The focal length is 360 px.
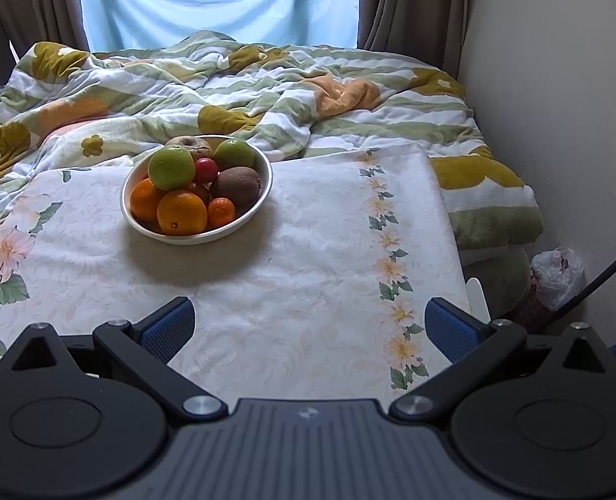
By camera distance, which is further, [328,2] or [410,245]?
[328,2]

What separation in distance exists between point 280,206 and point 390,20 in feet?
3.95

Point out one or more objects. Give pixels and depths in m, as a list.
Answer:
- kiwi (237, 184): 0.411 m
- floral-cloth bench (302, 266): 0.392 m

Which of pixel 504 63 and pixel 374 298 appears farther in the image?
pixel 504 63

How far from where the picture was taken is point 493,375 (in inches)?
2.74

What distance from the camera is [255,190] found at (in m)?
0.42

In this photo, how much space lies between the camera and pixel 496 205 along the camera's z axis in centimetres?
59.2

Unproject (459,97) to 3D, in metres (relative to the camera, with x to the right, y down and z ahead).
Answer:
(0.498, -0.488, 1.033)

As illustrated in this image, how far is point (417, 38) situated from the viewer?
126.4cm

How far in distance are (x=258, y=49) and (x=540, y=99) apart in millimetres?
952

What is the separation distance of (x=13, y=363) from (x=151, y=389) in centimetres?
3.9

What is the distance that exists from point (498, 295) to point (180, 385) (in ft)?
2.48

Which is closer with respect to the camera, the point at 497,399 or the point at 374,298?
the point at 497,399

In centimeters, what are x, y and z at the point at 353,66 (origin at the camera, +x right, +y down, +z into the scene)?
(15.8, -62.7, 112.0)

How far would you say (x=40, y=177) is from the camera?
47.5 cm

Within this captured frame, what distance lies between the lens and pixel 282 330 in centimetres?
34.4

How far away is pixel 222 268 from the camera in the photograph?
38.6cm

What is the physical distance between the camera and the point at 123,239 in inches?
15.94
